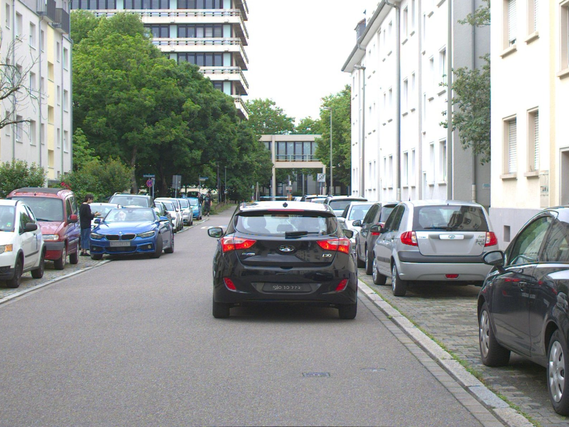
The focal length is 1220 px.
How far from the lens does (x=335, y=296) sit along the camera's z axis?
46.6ft

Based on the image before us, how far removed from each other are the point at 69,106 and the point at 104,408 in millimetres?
72161

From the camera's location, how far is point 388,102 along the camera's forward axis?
62809mm

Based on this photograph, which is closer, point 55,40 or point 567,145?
point 567,145

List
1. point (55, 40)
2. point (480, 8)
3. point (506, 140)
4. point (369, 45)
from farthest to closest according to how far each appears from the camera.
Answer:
point (55, 40) > point (369, 45) > point (480, 8) > point (506, 140)

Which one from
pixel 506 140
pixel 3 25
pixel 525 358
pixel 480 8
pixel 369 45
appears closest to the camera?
pixel 525 358

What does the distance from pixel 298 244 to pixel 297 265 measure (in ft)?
0.78

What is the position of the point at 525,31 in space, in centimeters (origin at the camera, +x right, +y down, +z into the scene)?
(598, -447, 3018)

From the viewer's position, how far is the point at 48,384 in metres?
10.1

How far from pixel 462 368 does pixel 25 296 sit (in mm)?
10490

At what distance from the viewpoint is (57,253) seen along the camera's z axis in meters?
26.0

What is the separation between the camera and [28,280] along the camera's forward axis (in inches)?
827

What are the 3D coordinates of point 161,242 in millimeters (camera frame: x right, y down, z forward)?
(-3155, 749, 31250)

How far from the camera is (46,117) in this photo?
7105 centimetres

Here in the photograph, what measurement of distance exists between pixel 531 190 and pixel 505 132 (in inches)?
142

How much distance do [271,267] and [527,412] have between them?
600cm

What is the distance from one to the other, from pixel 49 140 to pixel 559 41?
5021 centimetres

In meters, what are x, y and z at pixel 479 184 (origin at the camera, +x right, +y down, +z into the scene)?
(6.27, -0.92, 39.13)

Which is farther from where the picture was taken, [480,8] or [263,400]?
[480,8]

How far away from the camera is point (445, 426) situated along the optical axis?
816 cm

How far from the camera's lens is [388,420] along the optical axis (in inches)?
334

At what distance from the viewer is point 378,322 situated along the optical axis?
15398 mm

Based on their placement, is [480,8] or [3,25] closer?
[480,8]
